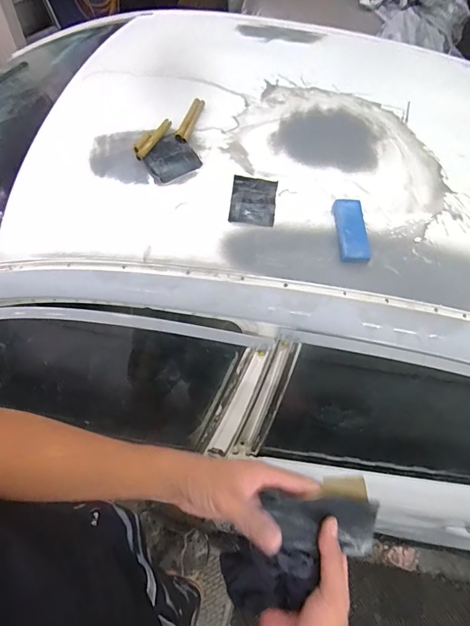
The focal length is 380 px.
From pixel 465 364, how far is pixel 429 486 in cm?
39.6

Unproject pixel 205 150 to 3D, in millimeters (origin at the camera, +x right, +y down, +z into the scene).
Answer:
(-65, -359, 845)

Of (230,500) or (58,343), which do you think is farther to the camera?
(58,343)

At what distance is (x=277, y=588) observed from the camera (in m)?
0.38

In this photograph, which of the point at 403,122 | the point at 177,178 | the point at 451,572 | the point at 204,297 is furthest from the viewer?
the point at 451,572

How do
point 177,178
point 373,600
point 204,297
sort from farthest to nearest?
point 373,600 > point 177,178 > point 204,297

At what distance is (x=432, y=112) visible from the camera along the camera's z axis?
94.7 centimetres

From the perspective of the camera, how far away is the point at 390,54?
1025mm

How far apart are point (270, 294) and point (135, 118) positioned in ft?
1.78

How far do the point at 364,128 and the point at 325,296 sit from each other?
0.45 meters

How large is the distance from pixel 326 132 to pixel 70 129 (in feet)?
1.94

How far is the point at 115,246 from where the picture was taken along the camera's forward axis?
0.76 m

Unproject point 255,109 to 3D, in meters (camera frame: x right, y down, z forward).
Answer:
(0.048, -0.483, 0.906)

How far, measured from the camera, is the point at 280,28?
3.561 ft

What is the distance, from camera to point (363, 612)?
1341mm

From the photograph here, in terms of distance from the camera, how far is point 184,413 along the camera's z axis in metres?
1.15

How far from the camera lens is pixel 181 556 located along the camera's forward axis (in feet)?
3.82

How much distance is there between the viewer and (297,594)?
1.203ft

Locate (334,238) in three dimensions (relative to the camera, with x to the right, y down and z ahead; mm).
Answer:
(199, -149, 762)

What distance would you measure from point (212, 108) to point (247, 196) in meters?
0.29

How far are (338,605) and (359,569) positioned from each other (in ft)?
4.83

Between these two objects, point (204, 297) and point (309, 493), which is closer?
point (309, 493)

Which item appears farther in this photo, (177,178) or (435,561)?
(435,561)
